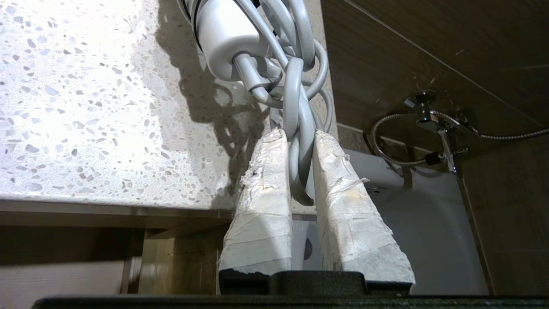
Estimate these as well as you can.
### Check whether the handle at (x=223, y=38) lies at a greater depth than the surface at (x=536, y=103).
no

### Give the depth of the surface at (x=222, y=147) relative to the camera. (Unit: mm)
195

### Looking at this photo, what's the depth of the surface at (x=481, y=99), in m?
0.597

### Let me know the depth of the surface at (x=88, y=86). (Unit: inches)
6.3

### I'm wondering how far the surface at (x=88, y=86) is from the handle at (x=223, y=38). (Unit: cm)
9.6

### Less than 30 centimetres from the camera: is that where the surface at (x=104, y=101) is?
yes

